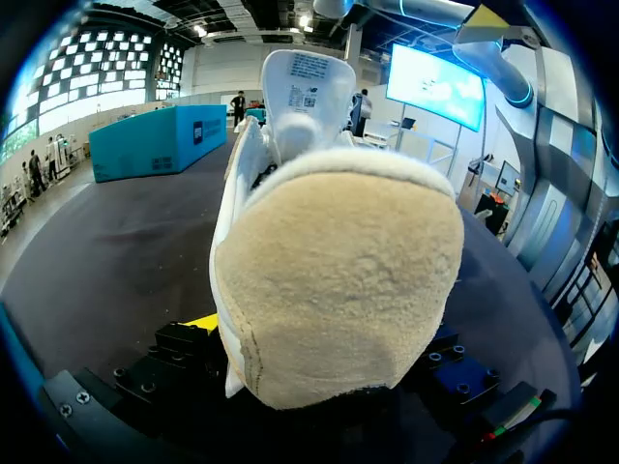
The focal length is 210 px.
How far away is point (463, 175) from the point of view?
2.467 meters

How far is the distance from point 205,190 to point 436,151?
3.599 meters

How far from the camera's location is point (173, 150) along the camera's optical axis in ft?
1.019

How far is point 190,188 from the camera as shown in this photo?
283mm

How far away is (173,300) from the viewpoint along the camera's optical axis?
12.5 centimetres

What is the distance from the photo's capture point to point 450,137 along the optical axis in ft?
7.827

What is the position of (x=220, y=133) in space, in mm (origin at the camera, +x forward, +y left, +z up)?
(547, 278, 326)

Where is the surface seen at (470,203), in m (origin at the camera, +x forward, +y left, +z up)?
(2.169, -2.278, 0.467)

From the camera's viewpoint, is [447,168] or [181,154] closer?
[181,154]

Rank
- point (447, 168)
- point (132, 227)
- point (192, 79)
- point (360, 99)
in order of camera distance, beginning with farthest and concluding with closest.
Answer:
1. point (192, 79)
2. point (360, 99)
3. point (447, 168)
4. point (132, 227)

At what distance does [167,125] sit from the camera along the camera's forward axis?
277 mm

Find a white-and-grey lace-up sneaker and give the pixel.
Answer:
[338,272]

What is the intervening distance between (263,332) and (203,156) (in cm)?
53.5

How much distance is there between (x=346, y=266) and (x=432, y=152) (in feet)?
12.079

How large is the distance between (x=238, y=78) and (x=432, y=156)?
192.56 inches

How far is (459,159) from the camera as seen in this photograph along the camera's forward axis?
2446 millimetres

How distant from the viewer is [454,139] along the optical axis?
7.663 feet

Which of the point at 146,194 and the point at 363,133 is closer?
the point at 146,194
